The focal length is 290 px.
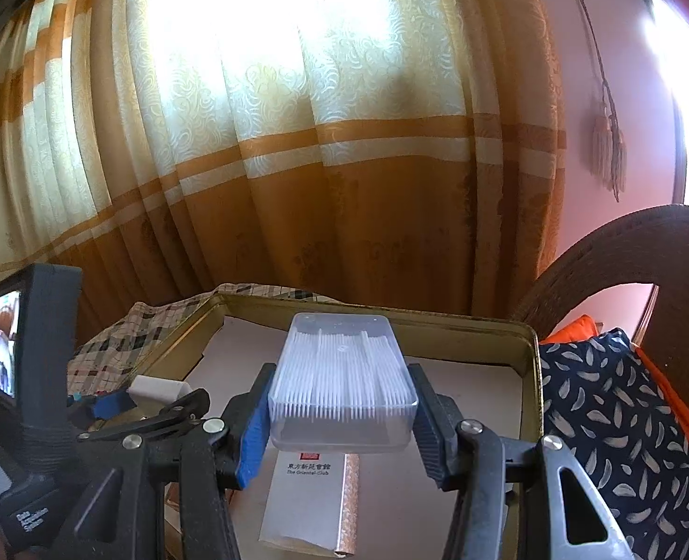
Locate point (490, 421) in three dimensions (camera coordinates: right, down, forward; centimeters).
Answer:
(9.1, 8.6, 14.6)

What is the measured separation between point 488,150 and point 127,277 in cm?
89.0

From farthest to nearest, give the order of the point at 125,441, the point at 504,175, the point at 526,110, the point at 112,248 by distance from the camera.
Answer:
the point at 112,248, the point at 504,175, the point at 526,110, the point at 125,441

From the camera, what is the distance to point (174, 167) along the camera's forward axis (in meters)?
0.483

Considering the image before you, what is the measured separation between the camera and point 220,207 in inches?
20.18

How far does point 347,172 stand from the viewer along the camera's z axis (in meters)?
0.409

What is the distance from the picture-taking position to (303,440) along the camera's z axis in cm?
9.0

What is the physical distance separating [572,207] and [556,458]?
0.576 meters

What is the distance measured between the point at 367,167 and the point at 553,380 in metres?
0.380

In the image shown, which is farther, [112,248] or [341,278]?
[112,248]

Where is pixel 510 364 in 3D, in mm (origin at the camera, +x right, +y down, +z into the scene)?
(118, 59, 174)

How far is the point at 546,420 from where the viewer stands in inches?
7.85

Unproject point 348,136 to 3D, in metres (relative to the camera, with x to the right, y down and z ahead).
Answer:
(0.007, -0.211, 0.387)

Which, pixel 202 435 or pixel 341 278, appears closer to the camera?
pixel 202 435

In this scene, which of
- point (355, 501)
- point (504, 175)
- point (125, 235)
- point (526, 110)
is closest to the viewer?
point (355, 501)

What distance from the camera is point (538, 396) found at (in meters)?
0.115

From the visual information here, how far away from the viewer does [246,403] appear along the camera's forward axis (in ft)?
0.275

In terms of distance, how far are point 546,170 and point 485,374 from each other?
0.909ft

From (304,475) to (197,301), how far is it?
318mm

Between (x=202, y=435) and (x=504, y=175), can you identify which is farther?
(x=504, y=175)

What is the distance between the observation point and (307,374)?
0.104 metres

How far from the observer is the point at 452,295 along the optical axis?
0.469m

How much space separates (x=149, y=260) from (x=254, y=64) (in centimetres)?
50.7
